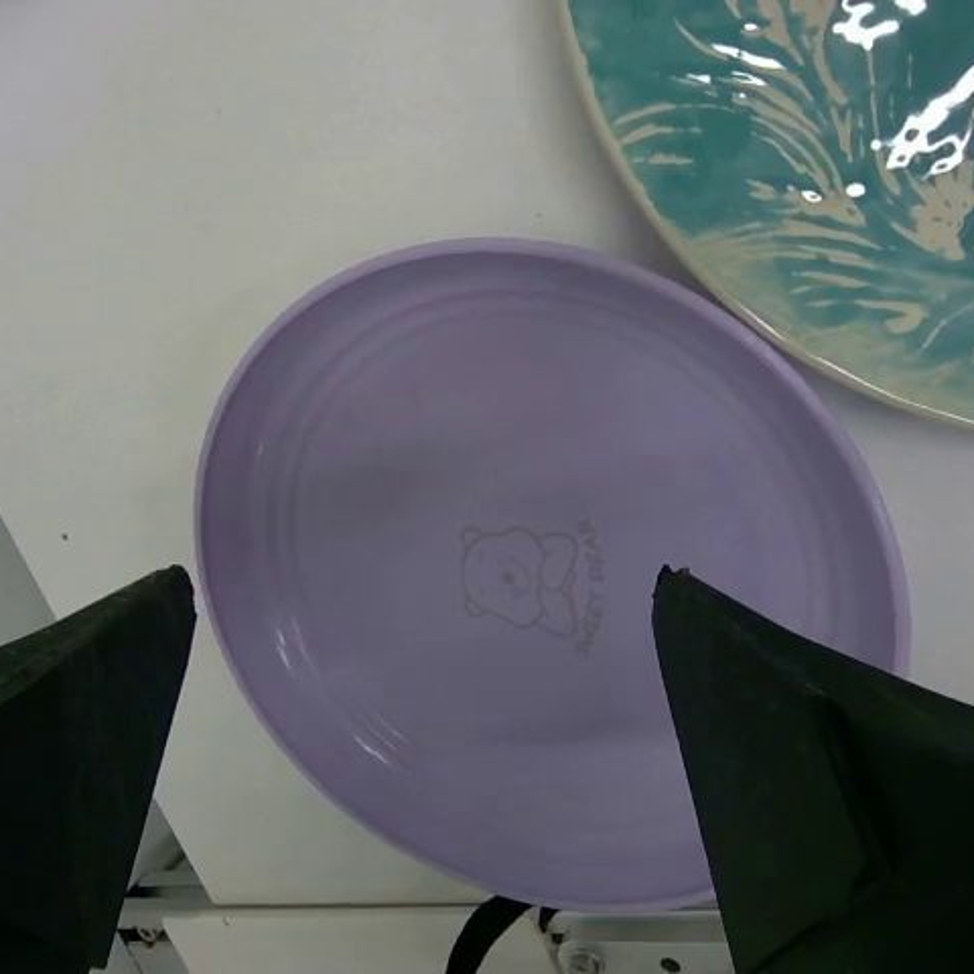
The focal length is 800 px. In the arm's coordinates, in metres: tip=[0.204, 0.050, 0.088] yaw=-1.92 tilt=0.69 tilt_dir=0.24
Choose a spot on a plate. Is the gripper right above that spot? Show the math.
Plate: pixel (469, 447)
Spot straight below the gripper: (556, 468)
Error right in the image ≈ -0.027 m
Error up in the image ≈ 0.003 m
Image right, in the arm's axes = (cos(yaw), sin(yaw)) = (cos(-1.92), sin(-1.92)) = (-0.342, -0.940)
Image up, in the arm's axes = (-sin(yaw), cos(yaw)) = (0.940, -0.342)
Move = error right × image right + error up × image up = -0.027 × (-0.342, -0.940) + 0.003 × (0.940, -0.342) = (0.012, 0.024) m
Target = tip + move = (0.204, 0.050) + (0.012, 0.024) = (0.216, 0.074) m
Distance to move = √(0.012² + 0.024²) = 0.027 m
Lined up (within 0.02 m)? 0.027 ≥ 0.02, so no
